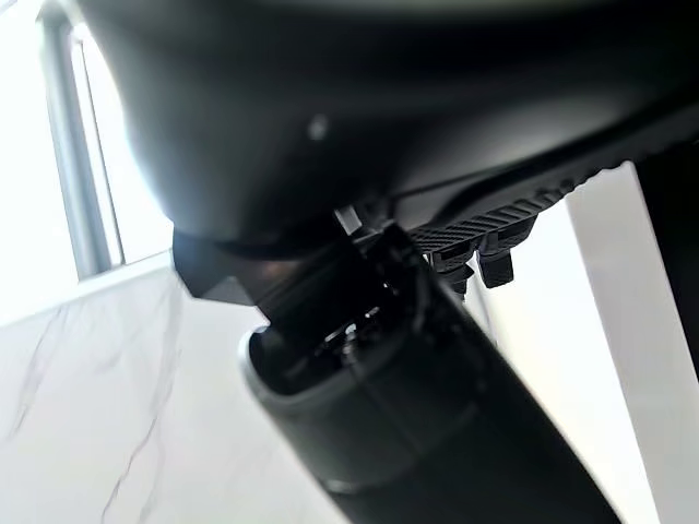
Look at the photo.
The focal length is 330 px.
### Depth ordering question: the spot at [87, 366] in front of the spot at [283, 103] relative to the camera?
no

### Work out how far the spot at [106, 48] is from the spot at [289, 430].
Roughly 6.9 cm.

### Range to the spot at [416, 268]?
About 6.7 cm from the camera.

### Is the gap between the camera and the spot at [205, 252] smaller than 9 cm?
yes

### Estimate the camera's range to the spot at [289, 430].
Roughly 6.5 cm.

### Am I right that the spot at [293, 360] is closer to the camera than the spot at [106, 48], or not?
no

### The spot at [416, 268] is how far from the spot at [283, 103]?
I'd say 3.8 cm.

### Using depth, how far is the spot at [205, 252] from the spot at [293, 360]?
Roughly 2.9 cm.

